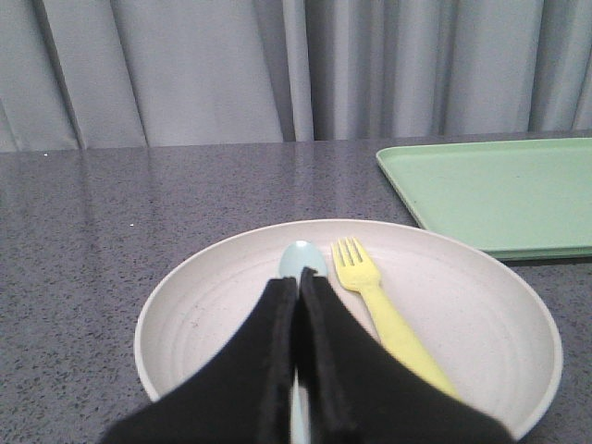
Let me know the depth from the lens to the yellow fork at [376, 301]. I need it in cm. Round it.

26

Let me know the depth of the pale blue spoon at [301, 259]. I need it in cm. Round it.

31

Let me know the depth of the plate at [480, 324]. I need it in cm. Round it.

24

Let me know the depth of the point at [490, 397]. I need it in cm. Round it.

20

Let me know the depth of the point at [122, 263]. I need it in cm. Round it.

33

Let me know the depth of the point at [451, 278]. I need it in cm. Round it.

28

